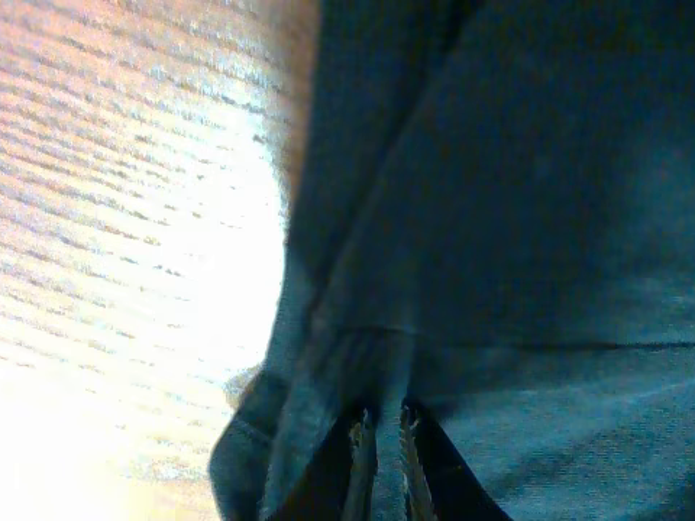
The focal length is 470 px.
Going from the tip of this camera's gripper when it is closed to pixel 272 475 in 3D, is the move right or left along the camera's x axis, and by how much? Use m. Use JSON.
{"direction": "left", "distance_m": 0.027}

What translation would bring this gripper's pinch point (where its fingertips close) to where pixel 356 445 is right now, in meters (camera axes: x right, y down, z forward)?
(-0.006, -0.004, -0.018)

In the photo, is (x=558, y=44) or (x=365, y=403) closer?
(x=558, y=44)

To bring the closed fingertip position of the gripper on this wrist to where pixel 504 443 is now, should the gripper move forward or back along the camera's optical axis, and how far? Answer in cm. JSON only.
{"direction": "forward", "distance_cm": 1.8}

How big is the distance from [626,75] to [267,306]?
80 mm

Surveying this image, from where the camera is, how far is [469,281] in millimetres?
95

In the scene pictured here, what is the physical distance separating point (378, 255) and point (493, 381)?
0.131 ft

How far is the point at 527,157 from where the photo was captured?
82mm

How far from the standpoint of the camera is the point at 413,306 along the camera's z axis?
99mm

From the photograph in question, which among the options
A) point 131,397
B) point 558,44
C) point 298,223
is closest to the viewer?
point 558,44

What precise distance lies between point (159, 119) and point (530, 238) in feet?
0.24

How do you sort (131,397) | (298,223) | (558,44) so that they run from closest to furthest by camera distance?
1. (558,44)
2. (298,223)
3. (131,397)

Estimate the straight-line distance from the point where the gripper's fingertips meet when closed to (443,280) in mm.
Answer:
32

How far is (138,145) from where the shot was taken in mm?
89

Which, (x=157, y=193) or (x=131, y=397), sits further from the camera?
(x=131, y=397)

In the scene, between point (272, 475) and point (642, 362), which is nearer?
point (642, 362)

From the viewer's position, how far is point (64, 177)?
0.308 feet

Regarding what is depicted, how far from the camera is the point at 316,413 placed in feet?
0.37

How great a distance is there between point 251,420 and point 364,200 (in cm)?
6.4

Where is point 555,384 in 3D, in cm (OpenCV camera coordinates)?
(4.7, 2.8, 10.2)

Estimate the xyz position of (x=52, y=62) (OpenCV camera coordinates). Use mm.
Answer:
(-50, -34, 84)

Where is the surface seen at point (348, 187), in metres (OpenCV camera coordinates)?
(0.000, -0.014, 0.089)

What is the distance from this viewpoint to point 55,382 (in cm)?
12.0

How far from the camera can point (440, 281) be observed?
9.6cm

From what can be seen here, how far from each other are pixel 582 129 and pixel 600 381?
0.06 m

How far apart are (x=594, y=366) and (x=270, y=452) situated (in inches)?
3.20

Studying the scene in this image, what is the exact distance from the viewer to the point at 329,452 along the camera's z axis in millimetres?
71
